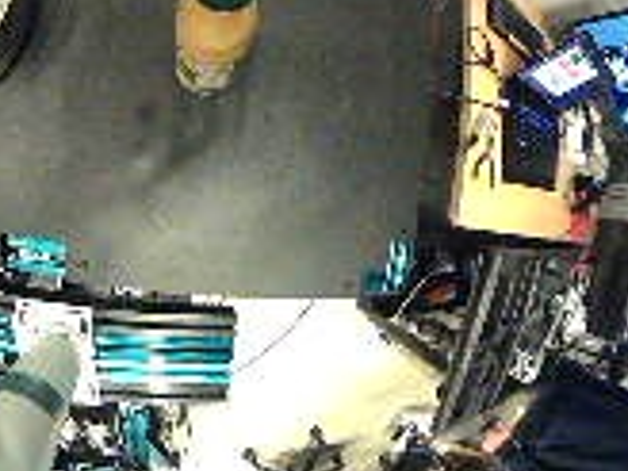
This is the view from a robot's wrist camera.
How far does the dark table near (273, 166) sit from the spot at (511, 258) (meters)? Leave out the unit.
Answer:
0.536
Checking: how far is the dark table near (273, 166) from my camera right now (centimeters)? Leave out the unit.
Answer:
37.0
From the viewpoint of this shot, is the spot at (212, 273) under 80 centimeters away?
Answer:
Yes
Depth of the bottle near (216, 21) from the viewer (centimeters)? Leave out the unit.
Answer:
16.1
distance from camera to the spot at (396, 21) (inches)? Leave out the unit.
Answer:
15.9
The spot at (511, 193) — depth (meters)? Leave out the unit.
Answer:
0.631
